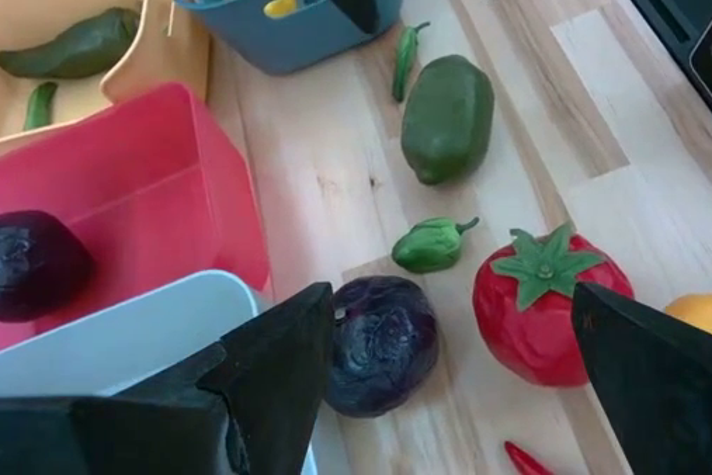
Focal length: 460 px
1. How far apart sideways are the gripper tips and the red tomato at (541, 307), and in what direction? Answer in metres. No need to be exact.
My estimate is 0.04 metres right.
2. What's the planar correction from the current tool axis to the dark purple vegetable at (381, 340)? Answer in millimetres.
The gripper should go 23 millimetres left and 56 millimetres down.
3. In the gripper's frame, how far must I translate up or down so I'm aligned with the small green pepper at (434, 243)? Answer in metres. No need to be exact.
The up/down offset of the small green pepper at (434, 243) from the tool axis, in the gripper's own frame, is 0.04 metres down.
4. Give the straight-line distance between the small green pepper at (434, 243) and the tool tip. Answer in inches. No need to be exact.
5 inches, roughly.
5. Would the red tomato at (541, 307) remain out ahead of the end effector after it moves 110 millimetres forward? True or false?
False.
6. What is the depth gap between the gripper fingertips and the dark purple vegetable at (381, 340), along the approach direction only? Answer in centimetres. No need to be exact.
Roughly 7 centimetres ahead of the tips.
